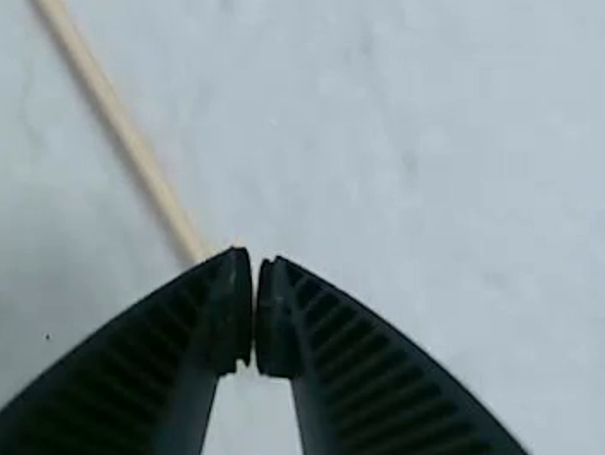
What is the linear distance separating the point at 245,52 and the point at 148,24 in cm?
2.8

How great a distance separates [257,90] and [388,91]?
35 millimetres

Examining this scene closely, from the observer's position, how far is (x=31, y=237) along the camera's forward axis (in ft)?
0.65

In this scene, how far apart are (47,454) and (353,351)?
0.04 meters

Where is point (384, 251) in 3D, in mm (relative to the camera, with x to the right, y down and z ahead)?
(21, 6, 202)

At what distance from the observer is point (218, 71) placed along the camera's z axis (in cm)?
20.8

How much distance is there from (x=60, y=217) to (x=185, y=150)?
0.04 metres

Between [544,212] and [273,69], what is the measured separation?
0.264 ft

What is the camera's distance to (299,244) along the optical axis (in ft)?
0.66

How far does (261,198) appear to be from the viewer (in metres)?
0.20

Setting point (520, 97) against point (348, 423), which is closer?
point (348, 423)

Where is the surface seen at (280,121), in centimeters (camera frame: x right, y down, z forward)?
(-0.6, -2.8, 20.6)

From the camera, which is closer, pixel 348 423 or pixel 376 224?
pixel 348 423

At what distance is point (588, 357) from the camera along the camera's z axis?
20.0 centimetres

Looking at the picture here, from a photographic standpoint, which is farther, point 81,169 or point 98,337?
point 81,169

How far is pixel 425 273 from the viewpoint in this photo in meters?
0.20

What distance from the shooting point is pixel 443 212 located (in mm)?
204

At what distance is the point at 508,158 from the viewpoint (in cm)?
20.7

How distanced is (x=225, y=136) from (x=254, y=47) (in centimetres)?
2.6

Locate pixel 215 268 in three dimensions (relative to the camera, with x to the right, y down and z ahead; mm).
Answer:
(-15, 7, 132)

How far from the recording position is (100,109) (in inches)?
8.07
